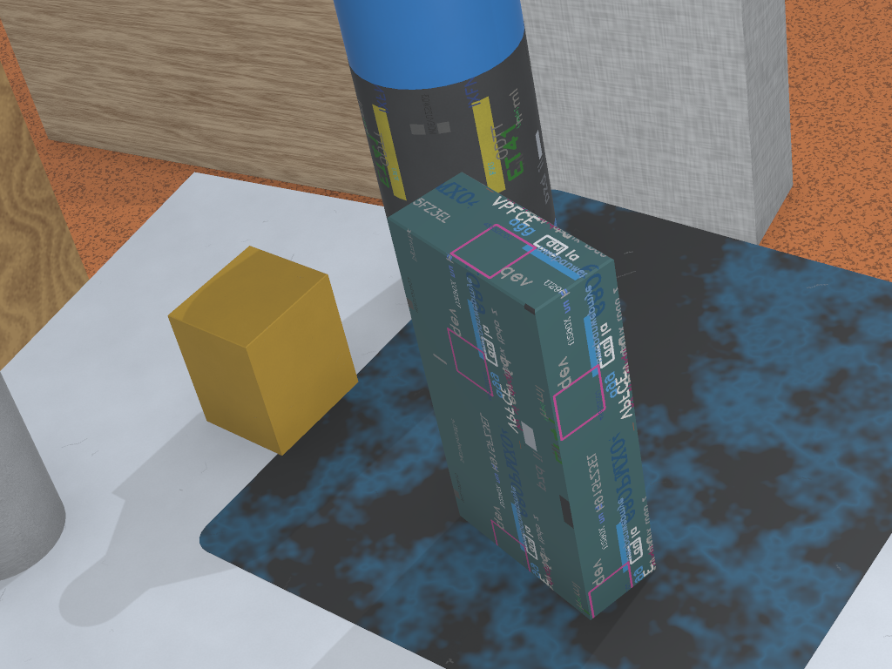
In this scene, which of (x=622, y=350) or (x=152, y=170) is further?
(x=152, y=170)

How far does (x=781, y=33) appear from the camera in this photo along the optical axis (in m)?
2.19

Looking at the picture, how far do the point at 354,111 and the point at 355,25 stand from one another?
1685 millimetres

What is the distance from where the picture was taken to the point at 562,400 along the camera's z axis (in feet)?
2.05

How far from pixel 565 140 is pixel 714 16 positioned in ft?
1.09

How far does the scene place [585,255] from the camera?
0.61 metres

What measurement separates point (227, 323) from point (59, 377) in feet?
0.52

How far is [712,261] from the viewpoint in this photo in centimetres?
87.5

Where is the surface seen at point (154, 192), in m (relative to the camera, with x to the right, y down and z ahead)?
(-0.476, -0.233, 2.661)

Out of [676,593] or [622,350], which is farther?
[676,593]

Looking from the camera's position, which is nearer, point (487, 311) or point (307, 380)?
point (487, 311)

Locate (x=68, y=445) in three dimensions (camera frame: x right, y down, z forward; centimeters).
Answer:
(-19.8, 5.8, 85.4)

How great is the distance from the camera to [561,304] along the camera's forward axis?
1.969 ft

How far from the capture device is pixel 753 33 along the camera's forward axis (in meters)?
2.09

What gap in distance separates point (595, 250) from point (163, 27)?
6.587 ft

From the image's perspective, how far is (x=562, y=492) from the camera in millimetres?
658

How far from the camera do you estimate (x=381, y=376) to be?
0.85 metres

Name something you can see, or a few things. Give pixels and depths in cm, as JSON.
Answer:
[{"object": "block", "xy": [265, 348], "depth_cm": 78.3}]
